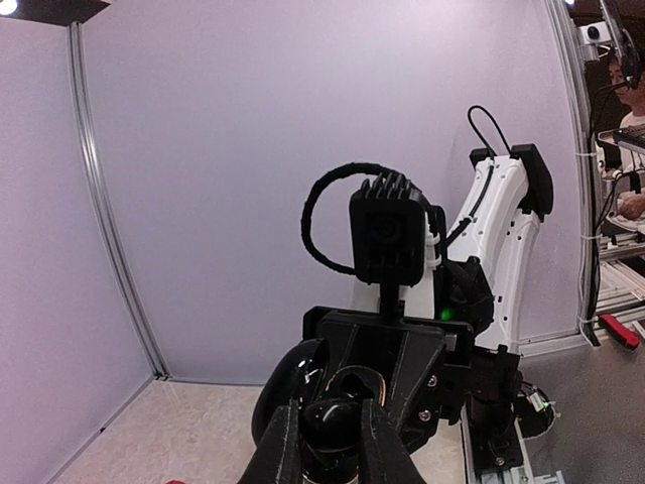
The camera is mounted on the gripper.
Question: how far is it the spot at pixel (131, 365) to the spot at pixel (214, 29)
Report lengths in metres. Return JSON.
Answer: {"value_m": 0.797}

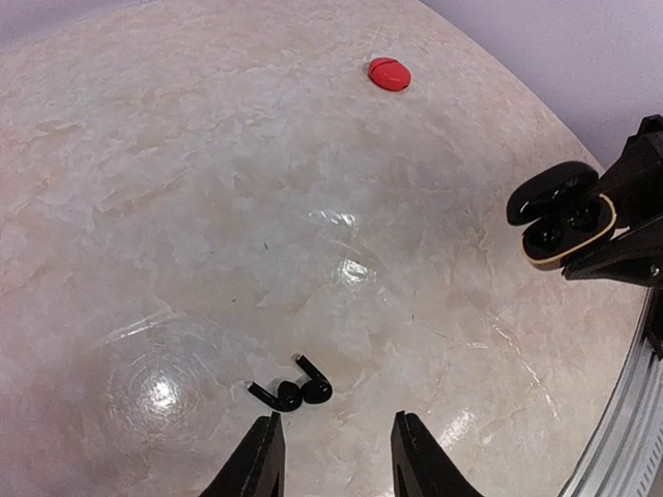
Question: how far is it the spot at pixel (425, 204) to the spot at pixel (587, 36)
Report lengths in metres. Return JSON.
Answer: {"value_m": 0.509}

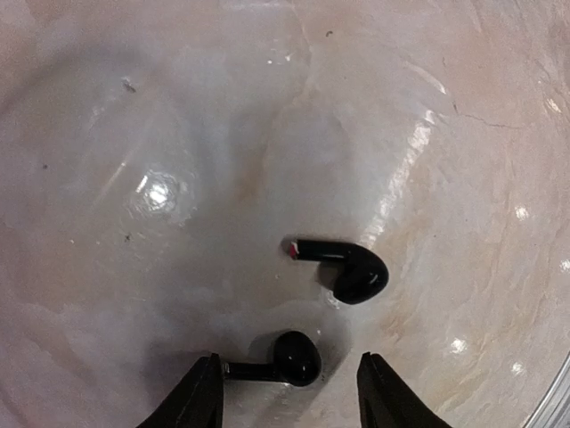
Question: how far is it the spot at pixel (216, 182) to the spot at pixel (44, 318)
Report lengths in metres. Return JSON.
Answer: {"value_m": 0.078}

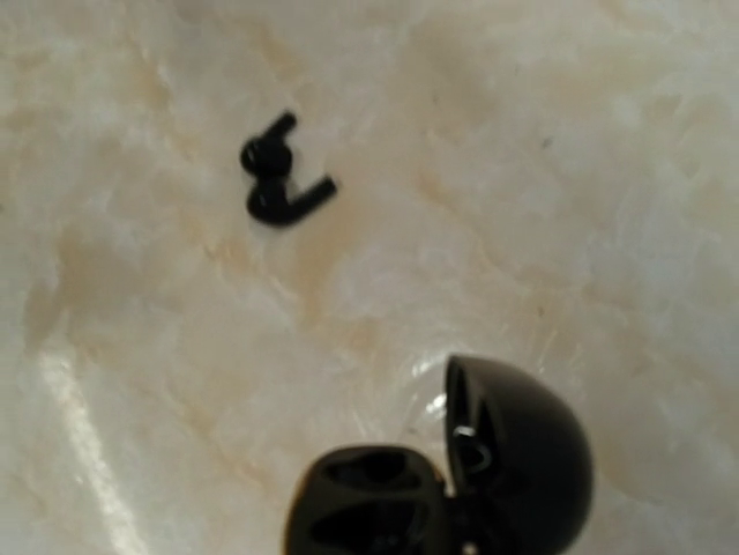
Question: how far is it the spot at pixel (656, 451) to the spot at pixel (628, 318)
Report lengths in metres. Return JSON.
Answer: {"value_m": 0.043}

